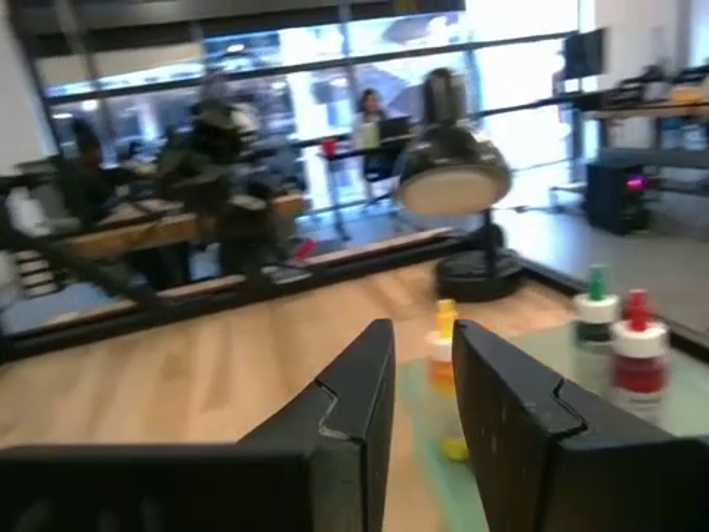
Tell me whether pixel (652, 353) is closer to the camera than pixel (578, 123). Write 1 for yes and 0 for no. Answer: 1
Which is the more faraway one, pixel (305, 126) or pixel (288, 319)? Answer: pixel (305, 126)
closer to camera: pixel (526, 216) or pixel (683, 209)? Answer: pixel (683, 209)
